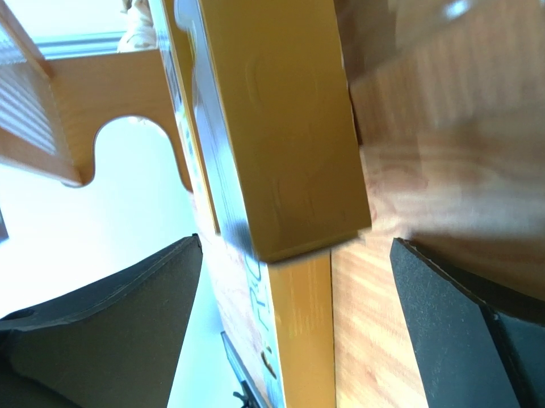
Distance from the spot at (x=419, y=361) to the gold-sided carton at (x=283, y=128) in inches? Answer: 3.6 inches
Distance from the spot at (x=492, y=73) to the spot at (x=152, y=348) in inches? Answer: 4.7 inches
Distance from the spot at (x=394, y=271) to the spot at (x=137, y=136) in inches? Answer: 31.3 inches
Distance from the spot at (x=536, y=161) to the spot at (x=340, y=334) in inches? Answer: 7.0 inches
Find the difference in distance from the camera, the spot at (x=340, y=334) versus the spot at (x=394, y=271). Use inches. Answer: 3.2 inches
the gold-sided carton at (x=283, y=128) or the spot at (x=137, y=136) nearer to camera Answer: the gold-sided carton at (x=283, y=128)
What depth does the camera see the spot at (x=419, y=361) at in inches? Answer: 4.8 inches
I'd like the distance from the camera to the spot at (x=152, y=348). Use inches. Answer: 4.1 inches
